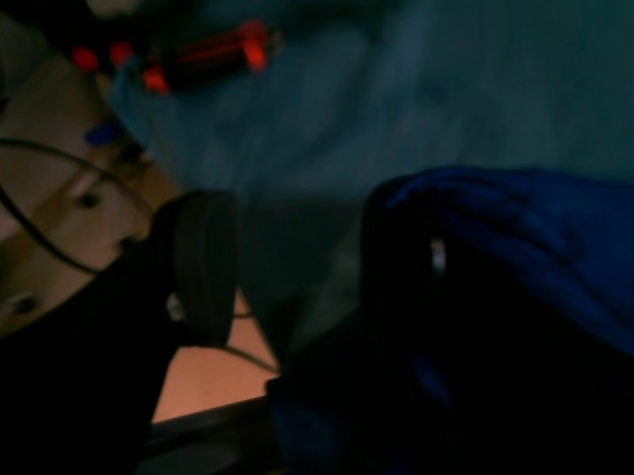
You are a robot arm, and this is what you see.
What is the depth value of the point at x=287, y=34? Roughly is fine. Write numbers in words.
Thirty centimetres
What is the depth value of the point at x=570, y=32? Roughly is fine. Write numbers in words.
Twenty-one centimetres
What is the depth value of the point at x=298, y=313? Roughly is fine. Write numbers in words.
Twenty-three centimetres
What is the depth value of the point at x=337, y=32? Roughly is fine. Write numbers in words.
Twenty-seven centimetres
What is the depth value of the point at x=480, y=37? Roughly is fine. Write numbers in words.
Twenty-three centimetres
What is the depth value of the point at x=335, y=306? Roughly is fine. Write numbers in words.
Twenty-three centimetres
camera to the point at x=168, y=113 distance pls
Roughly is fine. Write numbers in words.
Thirty-three centimetres
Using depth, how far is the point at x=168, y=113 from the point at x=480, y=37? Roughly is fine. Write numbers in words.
Twenty-six centimetres
